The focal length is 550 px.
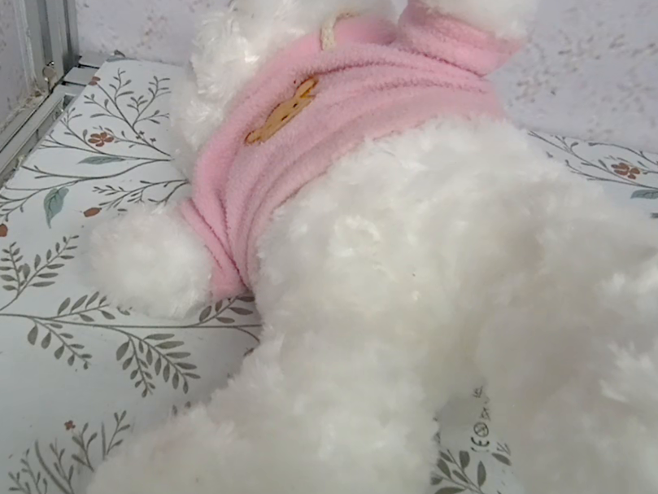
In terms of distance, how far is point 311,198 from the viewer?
198mm

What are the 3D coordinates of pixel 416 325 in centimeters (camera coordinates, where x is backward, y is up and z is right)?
(-17.9, -2.2, 2.4)

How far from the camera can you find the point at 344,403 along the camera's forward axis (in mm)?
149

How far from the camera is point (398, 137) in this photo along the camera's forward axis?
0.200 m

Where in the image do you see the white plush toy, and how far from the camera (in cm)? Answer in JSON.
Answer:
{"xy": [368, 271], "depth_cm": 18.3}

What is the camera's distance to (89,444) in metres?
0.201

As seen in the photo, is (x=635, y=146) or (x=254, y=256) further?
(x=635, y=146)

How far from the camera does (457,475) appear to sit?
0.230 meters

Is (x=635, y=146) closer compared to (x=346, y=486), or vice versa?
(x=346, y=486)

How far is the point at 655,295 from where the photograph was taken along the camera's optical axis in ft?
0.469

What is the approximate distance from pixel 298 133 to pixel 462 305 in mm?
85

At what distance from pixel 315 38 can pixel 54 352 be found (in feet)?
0.569

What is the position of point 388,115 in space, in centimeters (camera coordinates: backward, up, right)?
(-20.4, 4.3, 1.8)

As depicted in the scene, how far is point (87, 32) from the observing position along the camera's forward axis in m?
0.432

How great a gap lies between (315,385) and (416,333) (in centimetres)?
4.2

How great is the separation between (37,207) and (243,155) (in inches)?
5.45

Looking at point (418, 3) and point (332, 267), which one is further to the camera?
point (418, 3)

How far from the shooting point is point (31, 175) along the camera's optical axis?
0.300 m
